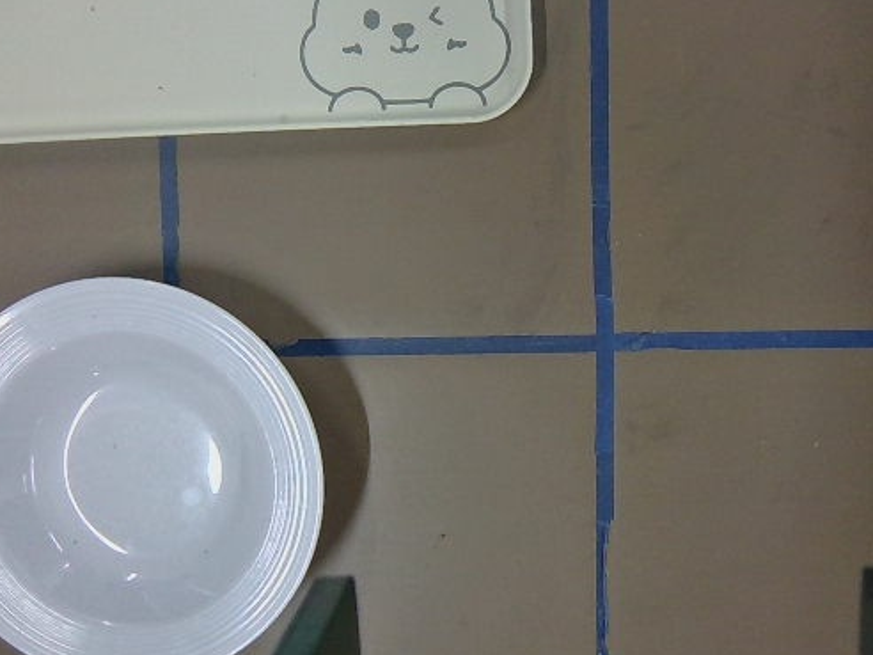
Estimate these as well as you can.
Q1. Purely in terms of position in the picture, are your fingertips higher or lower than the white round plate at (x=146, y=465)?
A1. Lower.

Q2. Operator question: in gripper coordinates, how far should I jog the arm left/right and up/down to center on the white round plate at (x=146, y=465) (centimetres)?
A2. Left 23.9cm / down 7.5cm.

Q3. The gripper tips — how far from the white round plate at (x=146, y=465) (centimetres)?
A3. 39.4cm.

